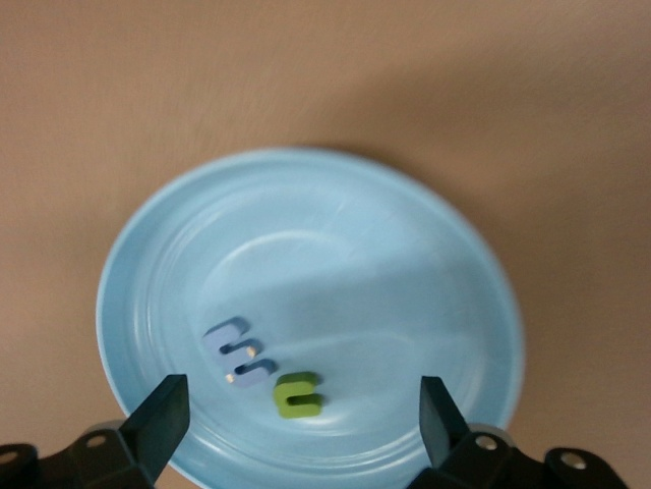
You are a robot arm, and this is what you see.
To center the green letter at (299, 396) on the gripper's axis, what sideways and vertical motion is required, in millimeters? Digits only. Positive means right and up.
[-6, -22]

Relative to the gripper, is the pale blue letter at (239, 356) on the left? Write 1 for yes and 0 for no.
1

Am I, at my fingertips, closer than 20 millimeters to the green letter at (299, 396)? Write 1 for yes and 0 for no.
0

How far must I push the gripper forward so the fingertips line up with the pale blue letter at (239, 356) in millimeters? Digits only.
40

